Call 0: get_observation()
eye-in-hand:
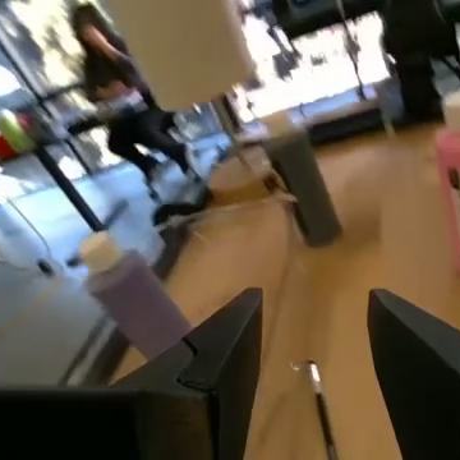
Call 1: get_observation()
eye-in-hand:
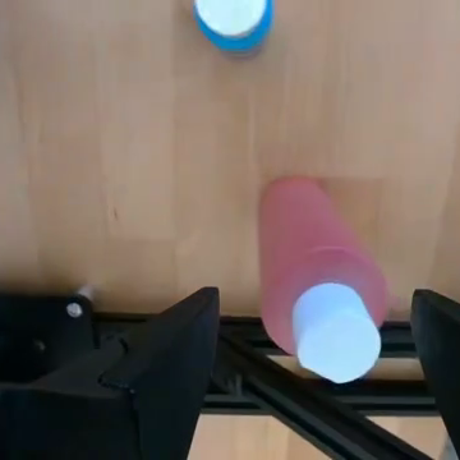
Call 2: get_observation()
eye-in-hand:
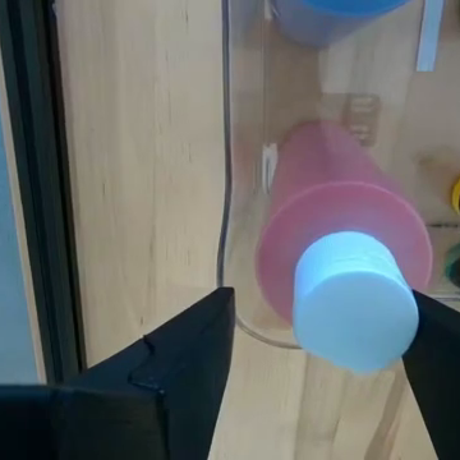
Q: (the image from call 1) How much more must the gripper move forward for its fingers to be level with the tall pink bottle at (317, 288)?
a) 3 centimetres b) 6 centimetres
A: a) 3 centimetres
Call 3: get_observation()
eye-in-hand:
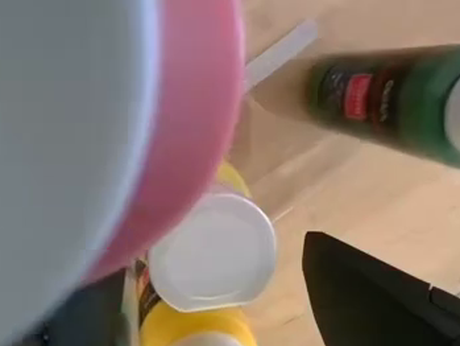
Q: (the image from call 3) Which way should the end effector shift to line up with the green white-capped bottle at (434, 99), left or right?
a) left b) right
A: b) right
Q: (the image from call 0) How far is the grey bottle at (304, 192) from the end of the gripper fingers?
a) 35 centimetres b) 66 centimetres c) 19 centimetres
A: a) 35 centimetres
